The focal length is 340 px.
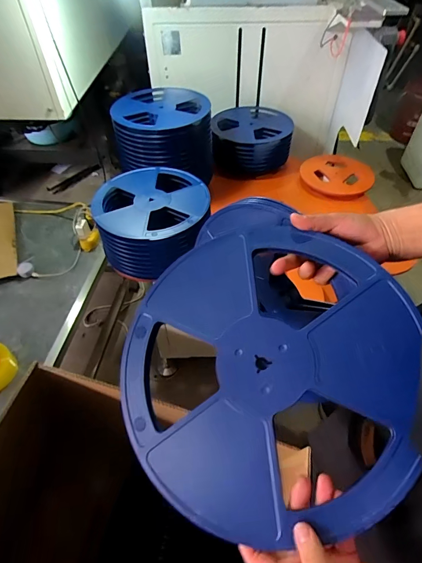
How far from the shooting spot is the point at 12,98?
0.931m

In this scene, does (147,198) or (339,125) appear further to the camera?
(339,125)

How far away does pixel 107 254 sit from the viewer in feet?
2.946

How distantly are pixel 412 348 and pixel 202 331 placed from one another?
0.212 m

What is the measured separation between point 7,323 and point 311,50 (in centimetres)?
133.1

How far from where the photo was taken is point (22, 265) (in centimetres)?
100.8

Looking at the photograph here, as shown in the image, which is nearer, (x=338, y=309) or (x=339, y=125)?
(x=338, y=309)

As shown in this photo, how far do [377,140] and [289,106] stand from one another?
114.9cm

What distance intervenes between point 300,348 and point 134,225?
1.982 ft

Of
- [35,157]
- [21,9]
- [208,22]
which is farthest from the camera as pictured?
[35,157]

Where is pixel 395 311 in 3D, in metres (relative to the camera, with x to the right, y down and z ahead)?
(0.184, 0.030, 0.339)

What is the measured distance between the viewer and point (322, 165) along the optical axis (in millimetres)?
1285

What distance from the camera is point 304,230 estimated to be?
1.317 ft

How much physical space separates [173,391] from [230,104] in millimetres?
1294

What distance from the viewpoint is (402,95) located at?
6.865 feet

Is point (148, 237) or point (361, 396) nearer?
point (361, 396)

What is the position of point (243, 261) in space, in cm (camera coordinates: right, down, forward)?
(3.9, -2.4, 41.1)

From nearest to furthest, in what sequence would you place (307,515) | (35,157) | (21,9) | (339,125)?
(307,515) < (21,9) < (339,125) < (35,157)

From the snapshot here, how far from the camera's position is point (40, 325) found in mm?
927

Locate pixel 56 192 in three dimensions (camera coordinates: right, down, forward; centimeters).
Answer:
(-85.0, -48.7, 186.1)

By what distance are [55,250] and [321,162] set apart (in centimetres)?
101.7

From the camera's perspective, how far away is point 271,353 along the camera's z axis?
0.364 meters

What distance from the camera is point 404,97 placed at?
2.135 metres
